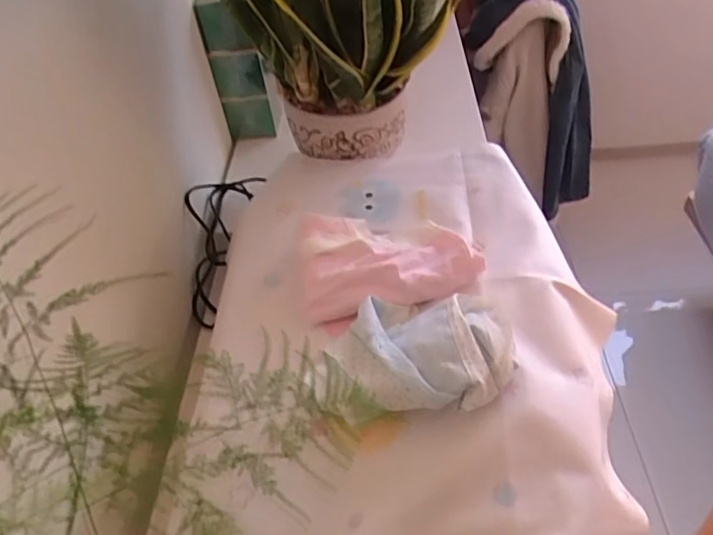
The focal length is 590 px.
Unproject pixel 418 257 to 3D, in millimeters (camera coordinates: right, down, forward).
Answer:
(57, -9, 530)

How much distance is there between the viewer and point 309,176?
67.9 centimetres

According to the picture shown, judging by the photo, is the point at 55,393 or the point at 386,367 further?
the point at 386,367

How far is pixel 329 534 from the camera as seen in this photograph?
392 mm

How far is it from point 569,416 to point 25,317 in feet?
1.184

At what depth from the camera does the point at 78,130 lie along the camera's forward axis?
663mm

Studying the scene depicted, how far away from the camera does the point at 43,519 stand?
0.841ft

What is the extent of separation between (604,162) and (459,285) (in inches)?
68.56

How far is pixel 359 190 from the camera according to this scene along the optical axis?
0.645m

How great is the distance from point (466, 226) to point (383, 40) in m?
0.200

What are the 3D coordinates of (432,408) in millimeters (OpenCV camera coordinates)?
(55, 102, 424)

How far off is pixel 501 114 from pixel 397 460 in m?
1.211

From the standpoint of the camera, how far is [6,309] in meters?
0.323

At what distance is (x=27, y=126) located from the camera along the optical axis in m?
0.647

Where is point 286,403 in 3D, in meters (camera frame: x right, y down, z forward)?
(-0.040, 0.078, 0.342)

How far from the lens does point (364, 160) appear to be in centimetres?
70.5

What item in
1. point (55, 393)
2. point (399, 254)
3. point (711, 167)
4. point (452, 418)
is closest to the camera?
point (55, 393)

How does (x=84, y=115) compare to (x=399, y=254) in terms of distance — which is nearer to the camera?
(x=399, y=254)

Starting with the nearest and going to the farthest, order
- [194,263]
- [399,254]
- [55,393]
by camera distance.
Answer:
1. [55,393]
2. [399,254]
3. [194,263]

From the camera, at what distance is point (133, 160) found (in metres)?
0.699

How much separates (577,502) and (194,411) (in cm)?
26.0

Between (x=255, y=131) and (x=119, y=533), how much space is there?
73.9 cm
